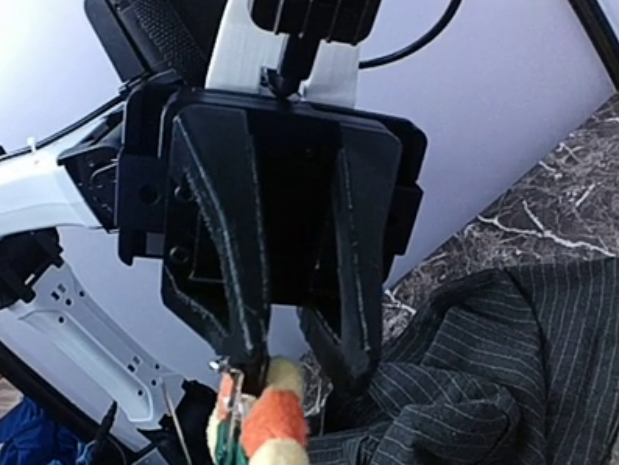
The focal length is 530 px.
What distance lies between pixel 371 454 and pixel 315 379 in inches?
11.74

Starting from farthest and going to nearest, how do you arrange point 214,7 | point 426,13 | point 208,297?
point 426,13 → point 214,7 → point 208,297

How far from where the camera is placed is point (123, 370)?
481mm

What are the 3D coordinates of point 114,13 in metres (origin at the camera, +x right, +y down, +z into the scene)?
(-0.086, -0.101, 0.218)

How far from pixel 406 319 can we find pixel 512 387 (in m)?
0.25

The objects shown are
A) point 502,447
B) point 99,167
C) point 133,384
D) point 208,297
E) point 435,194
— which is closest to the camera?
point 208,297

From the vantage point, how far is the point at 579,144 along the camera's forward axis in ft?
2.16

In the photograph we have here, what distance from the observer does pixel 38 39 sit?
59.7cm

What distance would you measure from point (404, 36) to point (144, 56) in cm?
51.3

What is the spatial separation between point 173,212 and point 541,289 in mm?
409

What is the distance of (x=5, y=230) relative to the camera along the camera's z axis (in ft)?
1.20

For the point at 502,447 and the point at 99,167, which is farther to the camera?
the point at 502,447

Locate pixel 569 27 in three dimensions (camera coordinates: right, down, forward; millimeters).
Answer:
(388, -307, 695)

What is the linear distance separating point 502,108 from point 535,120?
0.06 meters

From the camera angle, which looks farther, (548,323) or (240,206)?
(548,323)

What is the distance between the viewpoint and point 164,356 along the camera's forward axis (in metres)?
0.77

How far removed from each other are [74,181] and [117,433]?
2.104 feet

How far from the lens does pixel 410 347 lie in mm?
561

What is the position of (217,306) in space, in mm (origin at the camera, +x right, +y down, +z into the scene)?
(-28, 23, 163)

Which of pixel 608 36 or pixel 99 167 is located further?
pixel 608 36

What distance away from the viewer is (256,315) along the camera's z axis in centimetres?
11.6

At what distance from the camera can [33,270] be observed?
43.9 centimetres

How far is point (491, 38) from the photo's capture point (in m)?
0.68
